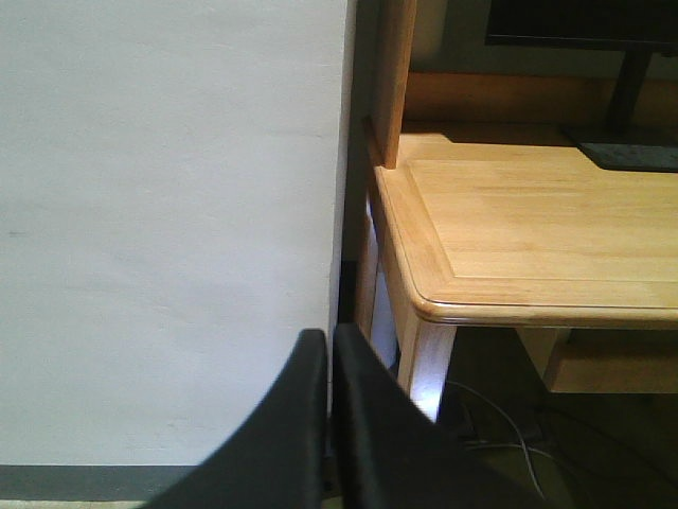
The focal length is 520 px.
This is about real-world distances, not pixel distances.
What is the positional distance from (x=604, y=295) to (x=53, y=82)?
2.122ft

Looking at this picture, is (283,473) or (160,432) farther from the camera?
(160,432)

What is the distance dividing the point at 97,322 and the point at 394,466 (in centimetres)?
74.4

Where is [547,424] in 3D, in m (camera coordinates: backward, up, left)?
(-1.283, -0.465, -0.533)

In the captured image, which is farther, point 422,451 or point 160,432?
point 160,432

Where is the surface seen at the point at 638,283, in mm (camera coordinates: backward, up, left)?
(-503, -48, -295)

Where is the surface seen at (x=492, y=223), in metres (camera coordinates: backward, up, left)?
(-0.597, 0.011, -0.187)

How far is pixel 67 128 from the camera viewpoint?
2.191 ft

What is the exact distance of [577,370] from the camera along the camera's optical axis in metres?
0.516

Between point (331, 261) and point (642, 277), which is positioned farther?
point (331, 261)

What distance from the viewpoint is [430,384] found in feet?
1.770

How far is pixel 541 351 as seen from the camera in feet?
1.753

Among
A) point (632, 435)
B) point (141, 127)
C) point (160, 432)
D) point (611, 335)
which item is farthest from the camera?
point (632, 435)

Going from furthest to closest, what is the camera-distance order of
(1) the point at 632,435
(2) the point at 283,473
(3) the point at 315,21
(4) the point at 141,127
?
(1) the point at 632,435, (4) the point at 141,127, (3) the point at 315,21, (2) the point at 283,473

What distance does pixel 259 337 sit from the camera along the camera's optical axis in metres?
0.801

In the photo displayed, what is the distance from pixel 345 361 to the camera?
101 mm

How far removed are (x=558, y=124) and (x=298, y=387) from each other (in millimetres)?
935

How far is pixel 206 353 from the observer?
80.2cm

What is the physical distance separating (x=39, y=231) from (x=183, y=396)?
32.7cm

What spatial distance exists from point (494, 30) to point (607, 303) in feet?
1.307

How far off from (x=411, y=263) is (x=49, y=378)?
26.96 inches

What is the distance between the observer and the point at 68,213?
28.86 inches

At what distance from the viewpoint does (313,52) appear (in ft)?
1.933
